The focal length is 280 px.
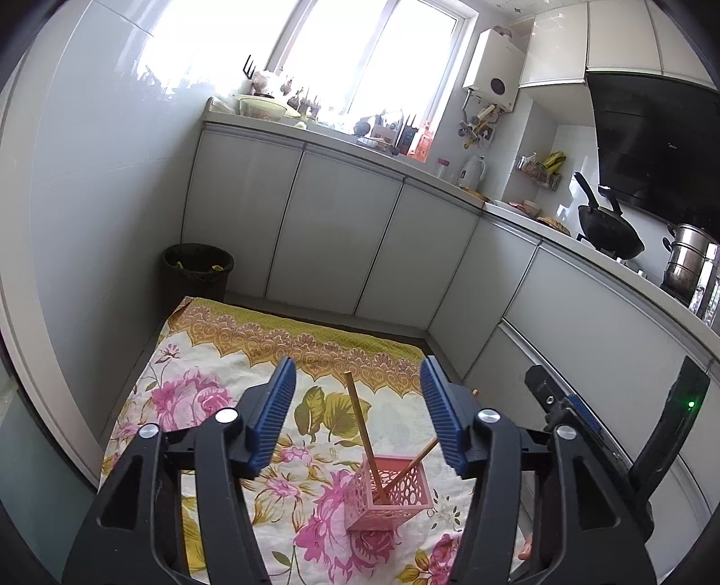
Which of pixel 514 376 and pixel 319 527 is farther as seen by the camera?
pixel 514 376

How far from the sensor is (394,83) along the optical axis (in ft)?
4.421

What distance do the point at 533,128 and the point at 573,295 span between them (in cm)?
119.3

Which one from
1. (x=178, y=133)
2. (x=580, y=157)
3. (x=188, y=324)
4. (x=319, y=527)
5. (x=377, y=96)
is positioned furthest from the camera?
(x=377, y=96)

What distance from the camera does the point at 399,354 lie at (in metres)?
0.662

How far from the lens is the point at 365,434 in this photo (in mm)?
273

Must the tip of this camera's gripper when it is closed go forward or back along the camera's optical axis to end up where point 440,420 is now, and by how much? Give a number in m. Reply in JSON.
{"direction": "back", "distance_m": 0.034}

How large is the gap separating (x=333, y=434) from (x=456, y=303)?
3.123 feet

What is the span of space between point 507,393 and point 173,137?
4.408ft

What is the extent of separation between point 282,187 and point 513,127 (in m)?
1.410

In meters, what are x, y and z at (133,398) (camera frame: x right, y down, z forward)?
(-0.340, 0.155, 0.291)

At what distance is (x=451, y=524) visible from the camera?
290 mm

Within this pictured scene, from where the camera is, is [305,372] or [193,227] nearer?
[305,372]

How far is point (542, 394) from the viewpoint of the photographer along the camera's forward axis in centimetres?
14.9

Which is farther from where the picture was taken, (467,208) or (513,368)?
(467,208)

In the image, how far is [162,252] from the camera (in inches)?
30.04

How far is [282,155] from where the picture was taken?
34.20 inches

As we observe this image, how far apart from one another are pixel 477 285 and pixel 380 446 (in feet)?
2.867

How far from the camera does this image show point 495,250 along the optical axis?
3.359 feet

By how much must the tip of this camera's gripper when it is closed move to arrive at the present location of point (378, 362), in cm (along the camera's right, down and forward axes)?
(4.2, 11.8, 48.7)

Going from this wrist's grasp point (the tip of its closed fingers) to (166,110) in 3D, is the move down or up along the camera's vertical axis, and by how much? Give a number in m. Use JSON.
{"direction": "up", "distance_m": 0.510}

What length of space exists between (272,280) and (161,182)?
1.938 ft

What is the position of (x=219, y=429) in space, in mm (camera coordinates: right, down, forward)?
(-43, 41, 71)

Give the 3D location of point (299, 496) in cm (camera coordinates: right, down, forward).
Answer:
(-8.0, 26.4, 28.7)

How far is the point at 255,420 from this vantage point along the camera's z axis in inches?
3.10

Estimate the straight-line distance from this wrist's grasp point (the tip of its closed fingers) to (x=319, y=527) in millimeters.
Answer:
288

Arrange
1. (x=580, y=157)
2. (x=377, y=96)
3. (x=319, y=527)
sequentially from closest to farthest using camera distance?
(x=319, y=527) < (x=580, y=157) < (x=377, y=96)
